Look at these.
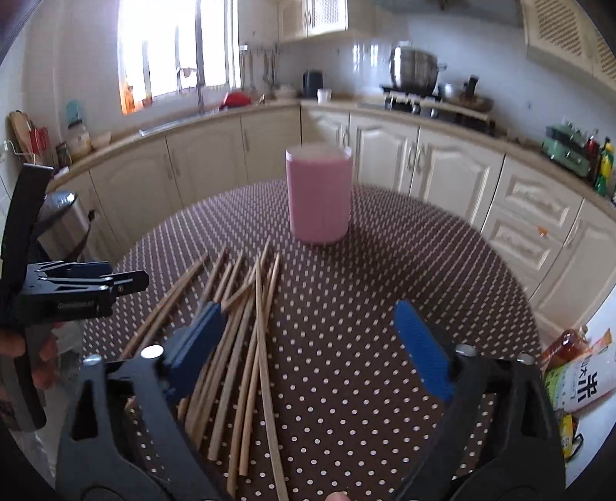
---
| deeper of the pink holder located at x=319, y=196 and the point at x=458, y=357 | the pink holder located at x=319, y=196 |
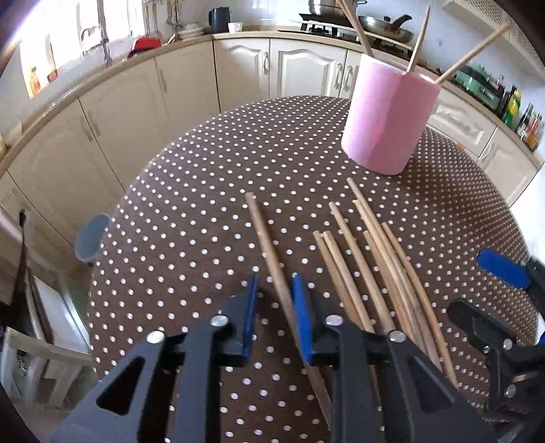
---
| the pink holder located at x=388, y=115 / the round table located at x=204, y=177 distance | 7 inches |
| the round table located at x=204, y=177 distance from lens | 8 inches |
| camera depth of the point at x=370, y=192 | 8 inches |
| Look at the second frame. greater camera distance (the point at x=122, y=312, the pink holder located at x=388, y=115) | the pink holder located at x=388, y=115 |
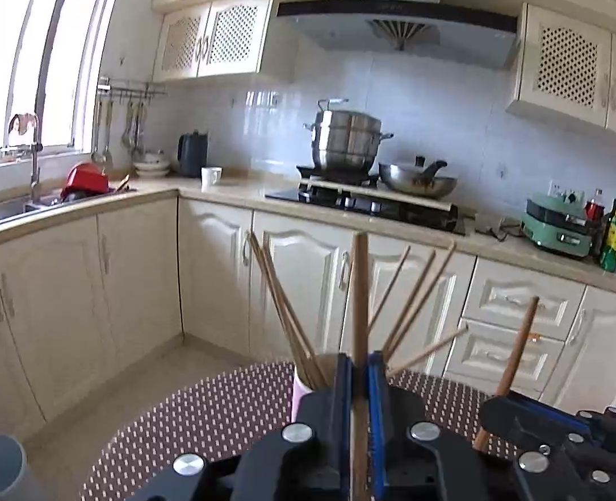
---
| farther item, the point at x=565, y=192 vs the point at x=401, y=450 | the point at x=565, y=192 |
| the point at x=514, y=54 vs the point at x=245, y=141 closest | the point at x=514, y=54 |
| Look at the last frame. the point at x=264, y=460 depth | 3 inches |
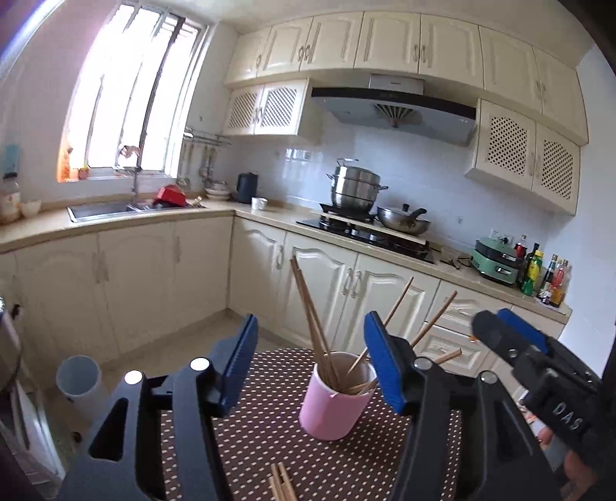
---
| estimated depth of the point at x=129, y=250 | 36 inches |
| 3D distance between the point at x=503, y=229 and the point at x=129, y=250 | 86 inches |
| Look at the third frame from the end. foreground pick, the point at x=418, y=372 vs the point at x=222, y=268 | the point at x=418, y=372 |
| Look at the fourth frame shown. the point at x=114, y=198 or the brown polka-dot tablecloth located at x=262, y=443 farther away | the point at x=114, y=198 |
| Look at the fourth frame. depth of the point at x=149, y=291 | 42 inches |
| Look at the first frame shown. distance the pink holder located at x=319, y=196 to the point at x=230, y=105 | 53 inches |
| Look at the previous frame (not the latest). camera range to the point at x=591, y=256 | 44 inches |
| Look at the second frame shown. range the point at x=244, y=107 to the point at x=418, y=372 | 14 inches |
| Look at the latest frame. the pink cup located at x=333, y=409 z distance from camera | 10 inches |
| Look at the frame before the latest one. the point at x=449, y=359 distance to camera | 43 inches |
